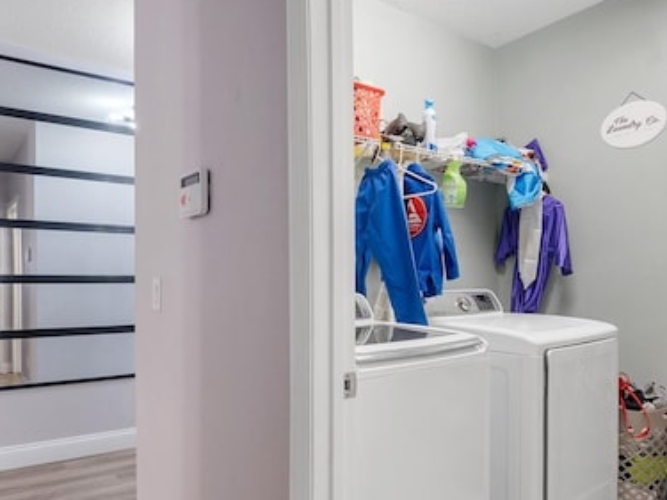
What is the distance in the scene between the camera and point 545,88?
2.96m

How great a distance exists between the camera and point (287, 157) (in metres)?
1.07

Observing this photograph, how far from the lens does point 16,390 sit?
106 inches

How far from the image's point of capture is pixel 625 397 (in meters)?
2.26

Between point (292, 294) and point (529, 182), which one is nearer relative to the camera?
point (292, 294)

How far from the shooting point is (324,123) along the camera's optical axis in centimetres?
102

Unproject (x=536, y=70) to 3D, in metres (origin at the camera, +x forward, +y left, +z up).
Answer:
(3.00, -1.10, 0.98)

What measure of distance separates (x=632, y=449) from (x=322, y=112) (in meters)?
2.01

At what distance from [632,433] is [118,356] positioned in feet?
9.42

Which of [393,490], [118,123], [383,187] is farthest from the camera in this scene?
[118,123]

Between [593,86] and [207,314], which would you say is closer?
[207,314]

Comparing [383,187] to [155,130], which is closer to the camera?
[155,130]

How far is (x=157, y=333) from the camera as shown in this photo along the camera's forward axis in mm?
1637

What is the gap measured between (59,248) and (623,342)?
10.7 feet

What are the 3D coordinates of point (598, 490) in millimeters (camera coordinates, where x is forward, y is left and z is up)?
(1917, -991, -917)

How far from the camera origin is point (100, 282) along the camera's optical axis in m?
3.14

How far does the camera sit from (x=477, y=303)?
2830 mm

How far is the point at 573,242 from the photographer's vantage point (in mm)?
2819

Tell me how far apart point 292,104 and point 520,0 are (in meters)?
2.15

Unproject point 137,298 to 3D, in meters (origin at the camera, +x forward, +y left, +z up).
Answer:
(1.80, 0.75, -0.18)

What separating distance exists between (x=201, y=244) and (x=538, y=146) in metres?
2.22

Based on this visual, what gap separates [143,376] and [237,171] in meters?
0.97

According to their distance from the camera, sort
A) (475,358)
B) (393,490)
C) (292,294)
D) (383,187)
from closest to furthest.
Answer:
(292,294) → (393,490) → (475,358) → (383,187)
